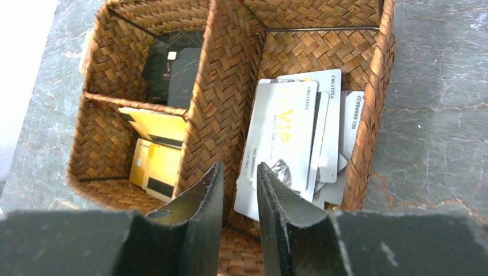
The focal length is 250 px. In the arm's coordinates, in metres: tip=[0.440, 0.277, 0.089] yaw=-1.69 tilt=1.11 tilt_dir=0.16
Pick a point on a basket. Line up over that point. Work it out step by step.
Basket: at (271, 38)
Where the gripper would land: (284, 169)
Error right in the picture ≈ -0.006 m
Error up in the picture ≈ 0.119 m
Picture right, in the arm's axes = (cos(yaw), sin(yaw)) = (cos(-1.69), sin(-1.69)) = (-0.119, -0.993)
Picture up, in the arm's axes = (-sin(yaw), cos(yaw)) = (0.993, -0.119)
Move = error right × picture right + error up × picture up = -0.006 × (-0.119, -0.993) + 0.119 × (0.993, -0.119) = (0.119, -0.008) m
Target = tip + move = (0.440, 0.277) + (0.119, -0.008) = (0.559, 0.269) m
Distance to move = √(0.119² + (-0.008)²) = 0.119 m
Lined up already (within 0.02 m)? 0.119 ≥ 0.02, so no
